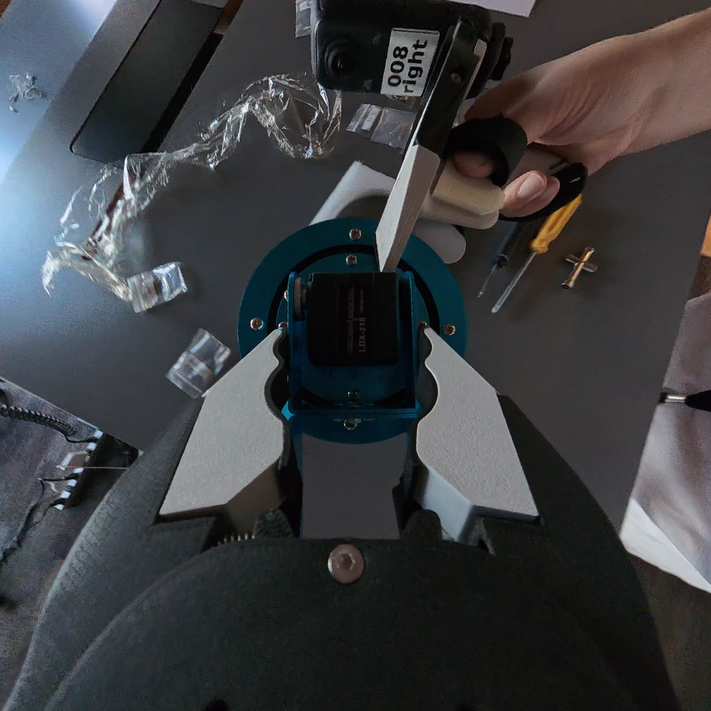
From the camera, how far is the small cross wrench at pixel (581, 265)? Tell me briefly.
27.8 centimeters or so.
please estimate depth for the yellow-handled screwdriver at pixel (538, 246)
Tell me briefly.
28.0 centimeters, roughly.
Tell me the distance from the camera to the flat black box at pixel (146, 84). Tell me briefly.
Roughly 37.7 centimeters.
